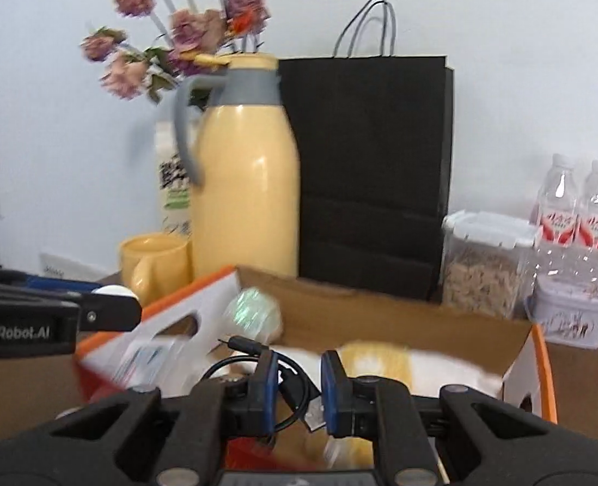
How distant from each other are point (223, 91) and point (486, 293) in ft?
1.293

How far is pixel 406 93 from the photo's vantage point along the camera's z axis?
1.536ft

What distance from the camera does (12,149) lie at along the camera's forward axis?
116.7 cm

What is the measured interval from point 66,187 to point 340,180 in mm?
881

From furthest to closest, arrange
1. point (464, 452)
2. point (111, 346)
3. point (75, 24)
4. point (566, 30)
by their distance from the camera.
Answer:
point (75, 24) → point (566, 30) → point (111, 346) → point (464, 452)

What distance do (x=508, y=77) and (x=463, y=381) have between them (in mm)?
466

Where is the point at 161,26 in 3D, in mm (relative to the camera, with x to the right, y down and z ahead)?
(-294, -468, 749)

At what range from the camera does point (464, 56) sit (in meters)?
0.518

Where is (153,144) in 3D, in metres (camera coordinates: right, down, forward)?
(-0.317, -0.219, 0.833)

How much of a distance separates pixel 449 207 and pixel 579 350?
0.938 feet

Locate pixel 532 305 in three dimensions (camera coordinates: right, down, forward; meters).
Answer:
(0.294, 0.075, 0.446)

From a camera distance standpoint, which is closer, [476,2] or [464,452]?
[464,452]

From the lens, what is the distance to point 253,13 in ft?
1.396

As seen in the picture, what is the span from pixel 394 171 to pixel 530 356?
286 mm

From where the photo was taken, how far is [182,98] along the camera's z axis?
0.402 m

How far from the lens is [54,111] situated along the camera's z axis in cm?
99.1

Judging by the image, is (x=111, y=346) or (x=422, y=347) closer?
(x=111, y=346)

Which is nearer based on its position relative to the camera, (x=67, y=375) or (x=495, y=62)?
(x=67, y=375)

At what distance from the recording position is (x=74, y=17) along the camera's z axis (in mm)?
879

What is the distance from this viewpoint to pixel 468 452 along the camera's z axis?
64mm

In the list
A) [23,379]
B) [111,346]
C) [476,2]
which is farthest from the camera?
[476,2]

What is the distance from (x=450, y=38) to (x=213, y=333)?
520mm

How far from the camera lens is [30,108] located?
106.3cm
